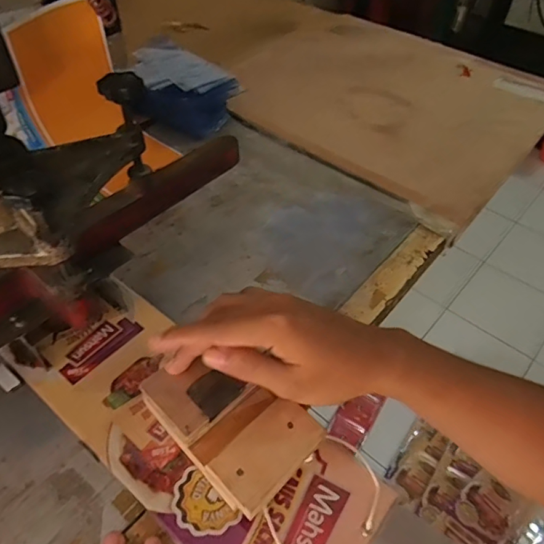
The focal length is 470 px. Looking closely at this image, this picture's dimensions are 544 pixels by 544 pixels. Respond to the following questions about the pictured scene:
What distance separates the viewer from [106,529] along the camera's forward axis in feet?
1.08

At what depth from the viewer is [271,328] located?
1.055 ft

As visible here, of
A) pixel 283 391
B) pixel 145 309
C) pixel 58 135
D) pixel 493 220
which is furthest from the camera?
pixel 493 220

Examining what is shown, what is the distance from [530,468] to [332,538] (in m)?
0.18

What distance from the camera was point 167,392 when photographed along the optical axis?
36.0cm

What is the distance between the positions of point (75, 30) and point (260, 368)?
1.591 feet

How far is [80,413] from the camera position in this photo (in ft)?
1.26

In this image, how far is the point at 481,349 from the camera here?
64.18 inches

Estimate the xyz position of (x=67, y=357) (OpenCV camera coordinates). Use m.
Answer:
(-0.182, 0.076, 0.421)

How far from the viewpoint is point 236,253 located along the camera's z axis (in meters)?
0.51

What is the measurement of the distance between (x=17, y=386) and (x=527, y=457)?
0.43m

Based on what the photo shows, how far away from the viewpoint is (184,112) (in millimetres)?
663

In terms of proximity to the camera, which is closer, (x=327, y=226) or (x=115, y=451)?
(x=115, y=451)

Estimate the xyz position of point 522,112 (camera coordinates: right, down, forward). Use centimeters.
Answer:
(39.2, -25.0, 73.9)

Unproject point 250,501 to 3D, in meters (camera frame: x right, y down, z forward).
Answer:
(-0.014, 0.149, 0.307)

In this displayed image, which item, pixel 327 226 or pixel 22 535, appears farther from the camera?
pixel 327 226

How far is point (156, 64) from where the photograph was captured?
2.283 feet

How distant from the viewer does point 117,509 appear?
1.116 feet

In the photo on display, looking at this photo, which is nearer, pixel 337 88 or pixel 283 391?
pixel 283 391

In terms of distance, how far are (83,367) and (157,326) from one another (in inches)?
2.86

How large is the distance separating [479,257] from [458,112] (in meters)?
1.25

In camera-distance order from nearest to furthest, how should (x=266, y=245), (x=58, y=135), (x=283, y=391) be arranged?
(x=283, y=391), (x=266, y=245), (x=58, y=135)

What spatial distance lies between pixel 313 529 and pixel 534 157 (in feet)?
7.73
